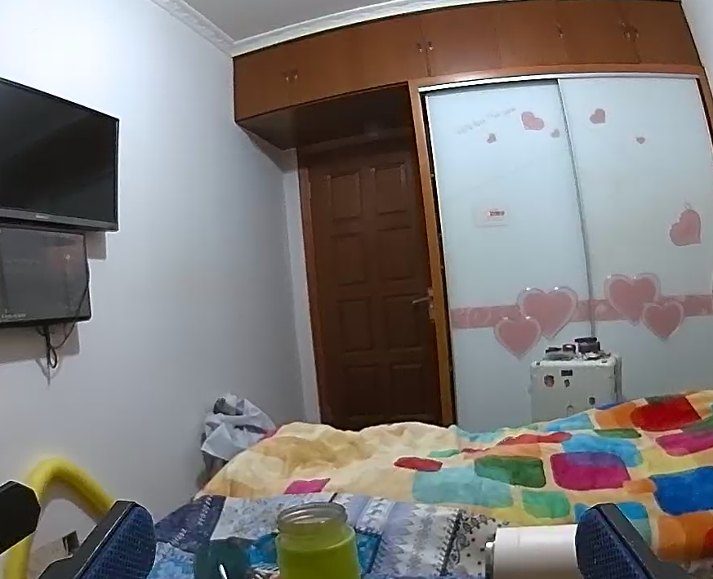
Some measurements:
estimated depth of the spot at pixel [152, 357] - 1.8 m
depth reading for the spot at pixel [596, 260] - 2.1 m
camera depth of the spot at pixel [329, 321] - 3.2 m
